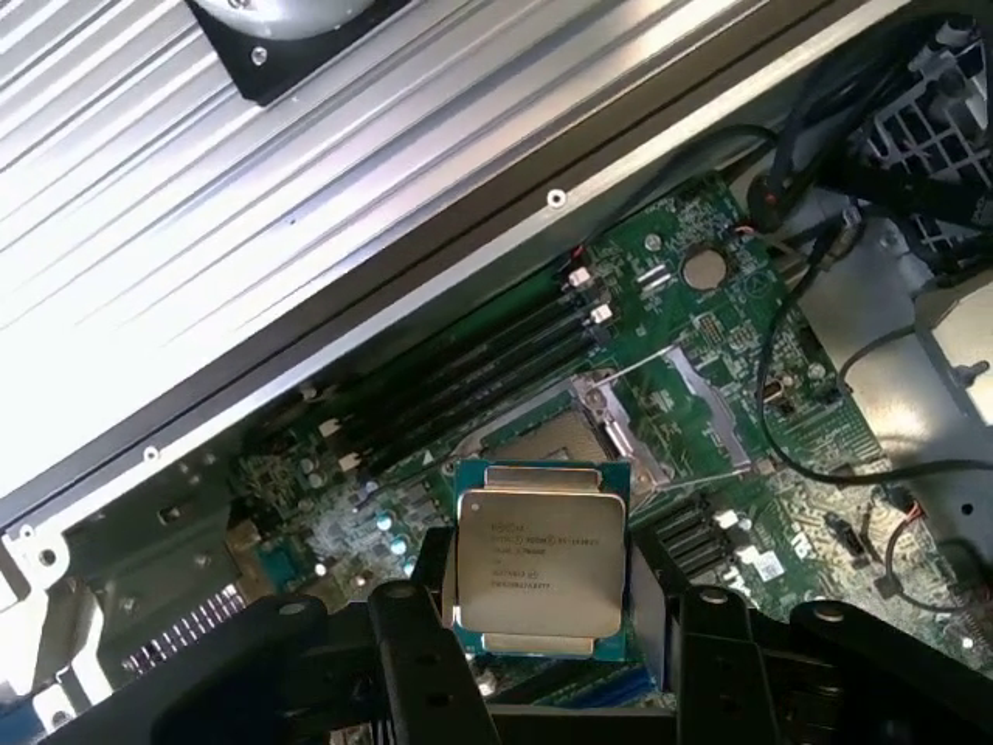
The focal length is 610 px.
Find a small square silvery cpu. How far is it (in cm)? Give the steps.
Pixel: (543, 550)
Endpoints: (538, 653), (543, 462)
Size in the image = √((543 − 538)² + (653 − 462)²) = 191 px
True size ≈ 4.3 cm
Depth = focal length × true size ÷ size in the image = 610 × 4.3 ÷ 191 = 13.7 cm
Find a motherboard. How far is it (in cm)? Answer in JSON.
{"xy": [615, 356], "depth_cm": 30.7}
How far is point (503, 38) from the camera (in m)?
0.327
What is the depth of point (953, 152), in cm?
23.6
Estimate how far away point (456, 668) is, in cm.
8.0
